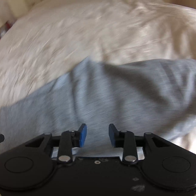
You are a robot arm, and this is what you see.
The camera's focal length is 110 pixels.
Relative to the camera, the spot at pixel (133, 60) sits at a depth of 29.8 centimeters.
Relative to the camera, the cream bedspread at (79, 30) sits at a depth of 40.4 centimeters.
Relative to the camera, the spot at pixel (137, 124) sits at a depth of 20.1 centimeters.
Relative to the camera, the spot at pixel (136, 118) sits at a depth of 20.7 centimeters.
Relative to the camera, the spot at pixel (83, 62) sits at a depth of 30.1 centimeters.
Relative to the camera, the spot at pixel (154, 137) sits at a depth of 8.2 centimeters.
